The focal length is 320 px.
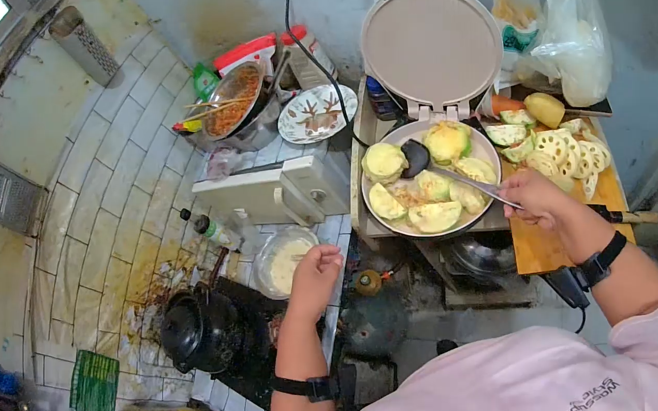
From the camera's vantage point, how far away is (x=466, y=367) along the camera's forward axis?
0.329 meters

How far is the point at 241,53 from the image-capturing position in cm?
77.5

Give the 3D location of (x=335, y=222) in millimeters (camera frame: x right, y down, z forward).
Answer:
(19, 48, 889)

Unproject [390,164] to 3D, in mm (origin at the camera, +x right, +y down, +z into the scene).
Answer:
(122, -83, 625)

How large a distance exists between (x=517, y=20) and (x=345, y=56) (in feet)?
1.478

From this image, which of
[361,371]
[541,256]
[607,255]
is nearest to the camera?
[607,255]

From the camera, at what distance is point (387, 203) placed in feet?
1.949

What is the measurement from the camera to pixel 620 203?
428 millimetres

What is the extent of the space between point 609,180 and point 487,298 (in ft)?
2.839

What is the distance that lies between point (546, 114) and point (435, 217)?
32.5 cm

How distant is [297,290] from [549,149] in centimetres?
53.4

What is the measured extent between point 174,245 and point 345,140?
573 mm

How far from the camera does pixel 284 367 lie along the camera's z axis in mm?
406

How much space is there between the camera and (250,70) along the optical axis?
2.446ft

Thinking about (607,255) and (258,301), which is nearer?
(607,255)

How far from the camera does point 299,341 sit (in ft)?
1.372

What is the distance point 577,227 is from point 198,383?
103.4 centimetres

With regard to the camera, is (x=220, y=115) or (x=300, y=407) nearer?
(x=300, y=407)

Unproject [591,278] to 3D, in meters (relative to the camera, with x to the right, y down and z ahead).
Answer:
(0.341, 0.090, 0.306)

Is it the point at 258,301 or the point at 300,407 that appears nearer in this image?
the point at 300,407

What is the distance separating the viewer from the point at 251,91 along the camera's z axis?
0.776m

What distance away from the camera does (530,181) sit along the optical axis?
1.280 ft

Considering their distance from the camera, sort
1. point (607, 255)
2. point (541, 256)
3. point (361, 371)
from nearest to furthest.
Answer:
point (607, 255)
point (541, 256)
point (361, 371)
